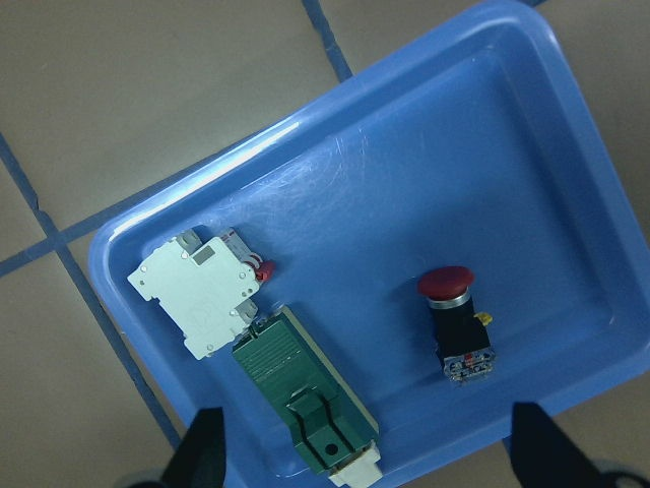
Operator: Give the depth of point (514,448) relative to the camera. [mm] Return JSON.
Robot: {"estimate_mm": 142}
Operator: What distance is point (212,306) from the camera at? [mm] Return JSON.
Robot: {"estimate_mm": 307}
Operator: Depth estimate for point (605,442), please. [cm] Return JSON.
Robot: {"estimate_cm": 36.5}
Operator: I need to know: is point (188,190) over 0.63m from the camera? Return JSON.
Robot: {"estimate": false}
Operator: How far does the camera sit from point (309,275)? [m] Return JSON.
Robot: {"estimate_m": 0.341}
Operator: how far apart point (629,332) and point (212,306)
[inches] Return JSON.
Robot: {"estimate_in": 11.3}
